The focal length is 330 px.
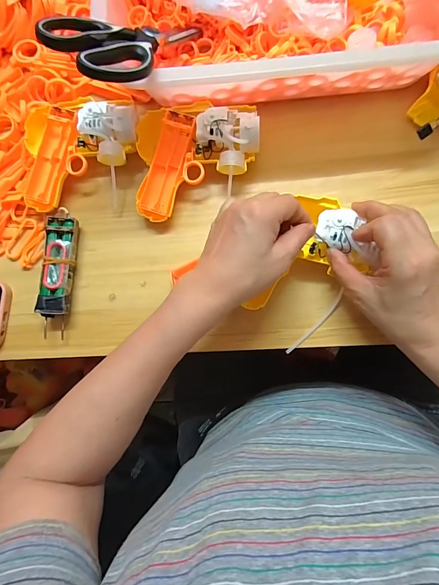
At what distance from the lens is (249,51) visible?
14.21 inches

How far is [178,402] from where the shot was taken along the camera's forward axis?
543mm

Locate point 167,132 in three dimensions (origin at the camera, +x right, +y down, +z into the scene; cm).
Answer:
(-5.7, -17.6, 36.1)

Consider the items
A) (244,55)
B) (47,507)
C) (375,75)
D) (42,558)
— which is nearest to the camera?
(42,558)

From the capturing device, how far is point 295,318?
0.356 m

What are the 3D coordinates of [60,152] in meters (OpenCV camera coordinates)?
(-0.182, -0.161, 0.376)

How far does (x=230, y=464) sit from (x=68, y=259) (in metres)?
0.270

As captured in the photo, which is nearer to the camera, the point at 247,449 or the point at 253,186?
the point at 247,449

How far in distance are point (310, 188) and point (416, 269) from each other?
6.02 inches

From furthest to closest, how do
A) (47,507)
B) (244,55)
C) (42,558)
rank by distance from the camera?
(244,55)
(47,507)
(42,558)

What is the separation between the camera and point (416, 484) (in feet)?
0.722

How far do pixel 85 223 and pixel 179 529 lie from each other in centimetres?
32.4

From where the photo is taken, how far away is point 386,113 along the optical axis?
37.5 cm

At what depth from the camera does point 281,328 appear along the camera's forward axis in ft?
1.171

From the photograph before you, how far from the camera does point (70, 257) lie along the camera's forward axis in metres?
0.369

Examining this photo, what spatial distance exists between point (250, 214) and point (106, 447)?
0.222 m

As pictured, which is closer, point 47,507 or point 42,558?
point 42,558

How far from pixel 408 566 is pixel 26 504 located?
0.808 feet

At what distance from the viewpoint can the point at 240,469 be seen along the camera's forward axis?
0.244m

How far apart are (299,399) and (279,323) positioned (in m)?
0.101

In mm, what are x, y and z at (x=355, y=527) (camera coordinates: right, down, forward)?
(82, 142, 199)

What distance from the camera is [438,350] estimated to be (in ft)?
0.888

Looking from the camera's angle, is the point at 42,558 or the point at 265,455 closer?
the point at 42,558
